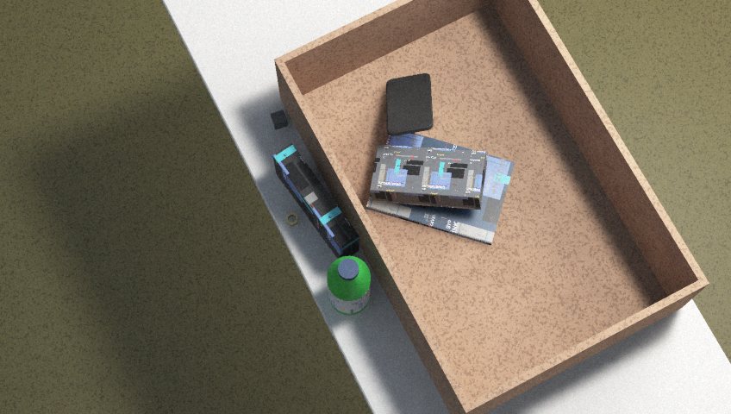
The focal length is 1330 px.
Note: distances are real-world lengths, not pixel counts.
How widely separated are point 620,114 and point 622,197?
1.09 metres

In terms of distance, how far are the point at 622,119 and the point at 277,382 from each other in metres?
1.01

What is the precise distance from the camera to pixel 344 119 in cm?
216.2

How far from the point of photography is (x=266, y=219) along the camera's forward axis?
9.990 ft

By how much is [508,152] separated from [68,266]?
1.27 m

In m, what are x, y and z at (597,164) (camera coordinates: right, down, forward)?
(0.366, -0.067, 2.099)

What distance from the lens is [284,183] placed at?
2.11 m

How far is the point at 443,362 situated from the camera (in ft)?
6.18

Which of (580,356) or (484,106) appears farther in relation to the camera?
(484,106)

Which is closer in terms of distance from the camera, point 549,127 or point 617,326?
point 617,326

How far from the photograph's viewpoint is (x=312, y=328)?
2975 millimetres

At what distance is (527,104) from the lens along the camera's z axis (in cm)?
217.0

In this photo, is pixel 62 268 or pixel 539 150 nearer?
pixel 539 150

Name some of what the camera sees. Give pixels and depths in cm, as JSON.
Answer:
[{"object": "box", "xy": [315, 202], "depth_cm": 202.2}]

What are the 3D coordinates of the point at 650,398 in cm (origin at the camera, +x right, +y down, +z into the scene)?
(43.6, 29.4, 204.0)

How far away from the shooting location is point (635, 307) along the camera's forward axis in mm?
2077

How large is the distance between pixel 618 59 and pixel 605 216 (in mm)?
1124

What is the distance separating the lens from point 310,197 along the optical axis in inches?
79.69
